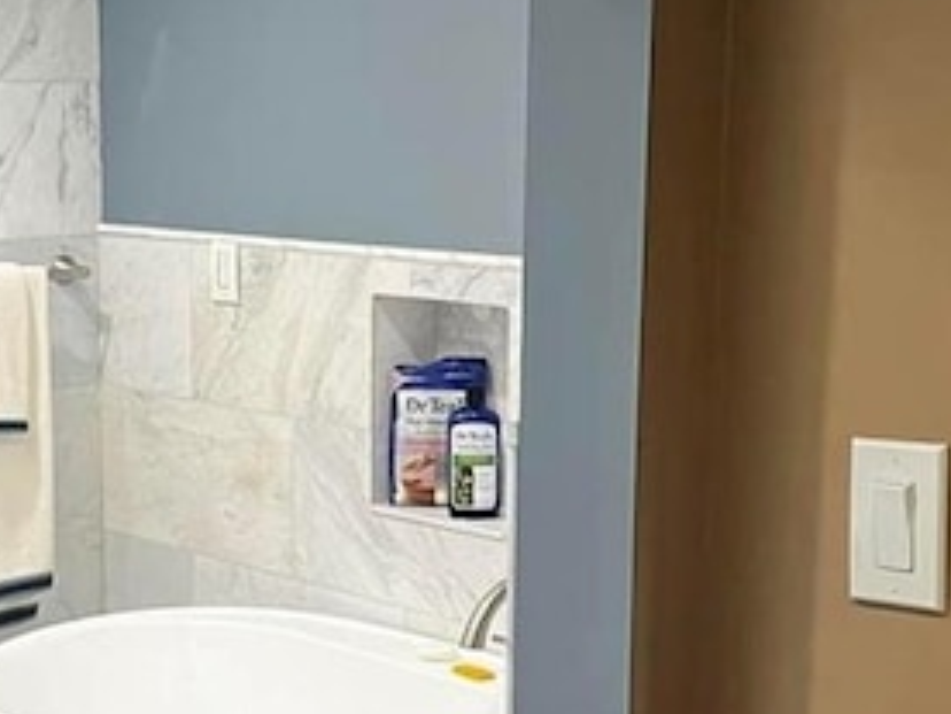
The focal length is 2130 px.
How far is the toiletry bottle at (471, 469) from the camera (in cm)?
394.3
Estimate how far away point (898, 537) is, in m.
1.710
